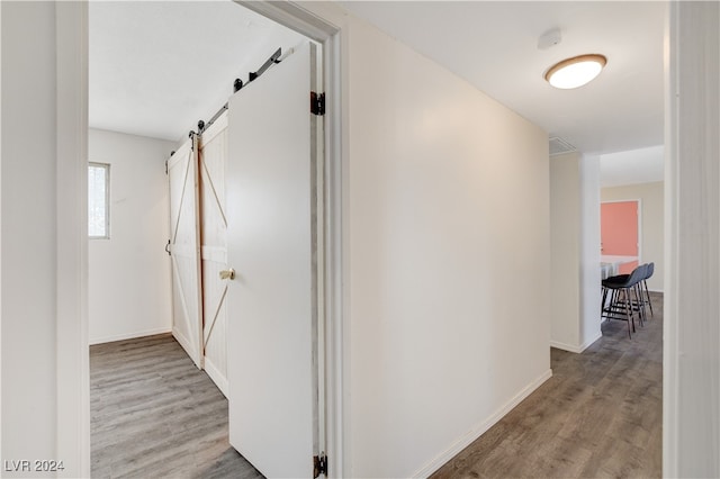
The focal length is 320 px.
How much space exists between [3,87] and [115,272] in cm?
393

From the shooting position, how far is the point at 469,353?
2010 millimetres

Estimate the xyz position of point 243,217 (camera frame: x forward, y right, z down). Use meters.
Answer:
(1.79, -0.66, -0.12)

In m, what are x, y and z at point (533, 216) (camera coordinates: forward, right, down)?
(2.65, 1.46, -0.19)

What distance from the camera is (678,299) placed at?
66 centimetres

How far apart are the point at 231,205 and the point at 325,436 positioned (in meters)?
1.35

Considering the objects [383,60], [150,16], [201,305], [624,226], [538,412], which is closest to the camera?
[383,60]

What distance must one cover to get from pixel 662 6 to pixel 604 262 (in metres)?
4.73

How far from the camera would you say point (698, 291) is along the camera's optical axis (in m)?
0.64

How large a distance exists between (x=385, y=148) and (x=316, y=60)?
490 mm

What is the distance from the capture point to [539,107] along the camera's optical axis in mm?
2355

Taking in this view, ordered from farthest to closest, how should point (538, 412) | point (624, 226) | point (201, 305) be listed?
point (624, 226), point (201, 305), point (538, 412)

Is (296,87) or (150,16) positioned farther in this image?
(150,16)

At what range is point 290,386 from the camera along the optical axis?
1507 millimetres

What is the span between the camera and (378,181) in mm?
1484

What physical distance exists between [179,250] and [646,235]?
899cm

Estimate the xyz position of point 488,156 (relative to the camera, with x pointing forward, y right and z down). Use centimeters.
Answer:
(218, 89, -57)

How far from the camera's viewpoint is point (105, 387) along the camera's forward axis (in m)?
2.69

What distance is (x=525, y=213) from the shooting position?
8.38ft

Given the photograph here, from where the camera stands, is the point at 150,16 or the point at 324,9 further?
the point at 150,16

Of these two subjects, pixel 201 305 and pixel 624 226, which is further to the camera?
pixel 624 226

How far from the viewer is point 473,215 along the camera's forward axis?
6.68 ft

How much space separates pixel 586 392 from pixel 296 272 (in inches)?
107
